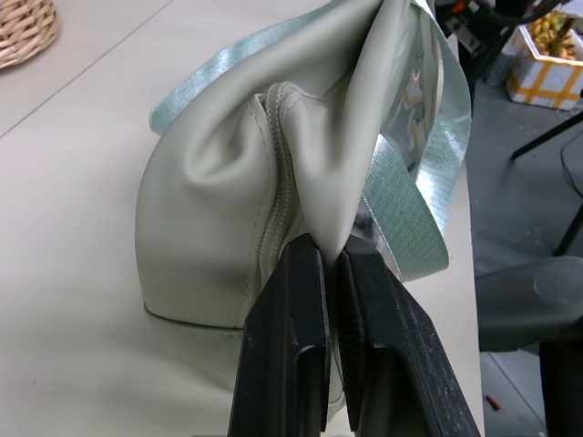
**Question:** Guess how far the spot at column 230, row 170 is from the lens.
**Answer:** Close to 10.4 centimeters.

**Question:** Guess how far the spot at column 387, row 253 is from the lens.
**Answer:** Close to 12.4 centimeters.

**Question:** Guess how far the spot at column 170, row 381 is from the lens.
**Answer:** Close to 18.4 centimeters.

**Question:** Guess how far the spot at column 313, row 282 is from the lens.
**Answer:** Close to 6.9 centimeters.

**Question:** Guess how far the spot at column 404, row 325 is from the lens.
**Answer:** Close to 6.4 centimeters.

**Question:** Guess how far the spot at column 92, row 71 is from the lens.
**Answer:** Close to 35.8 centimeters.

